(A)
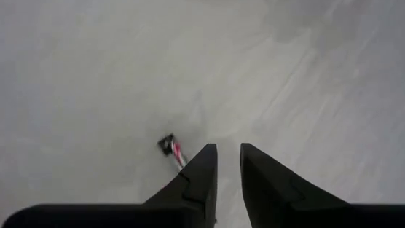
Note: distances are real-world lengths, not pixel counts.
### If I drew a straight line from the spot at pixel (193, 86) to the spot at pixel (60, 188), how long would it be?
Roughly 0.127 metres

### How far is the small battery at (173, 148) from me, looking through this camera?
Roughly 0.188 metres

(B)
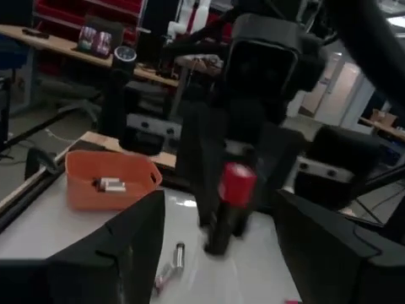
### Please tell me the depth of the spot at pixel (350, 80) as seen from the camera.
Roughly 4.870 metres

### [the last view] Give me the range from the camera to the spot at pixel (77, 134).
Roughly 2.675 metres

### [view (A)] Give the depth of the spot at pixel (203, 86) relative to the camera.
Roughly 0.195 metres

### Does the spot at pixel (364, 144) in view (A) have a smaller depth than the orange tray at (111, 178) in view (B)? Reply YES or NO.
YES

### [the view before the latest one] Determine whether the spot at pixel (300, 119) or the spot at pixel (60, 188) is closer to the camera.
The spot at pixel (60, 188)

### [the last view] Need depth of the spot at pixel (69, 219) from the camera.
Roughly 0.398 metres

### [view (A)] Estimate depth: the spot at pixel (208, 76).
Roughly 0.196 metres

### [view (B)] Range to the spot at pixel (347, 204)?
Roughly 0.212 metres

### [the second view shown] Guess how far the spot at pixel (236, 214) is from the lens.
Roughly 0.137 metres

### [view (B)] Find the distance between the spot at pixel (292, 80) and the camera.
Roughly 0.195 metres

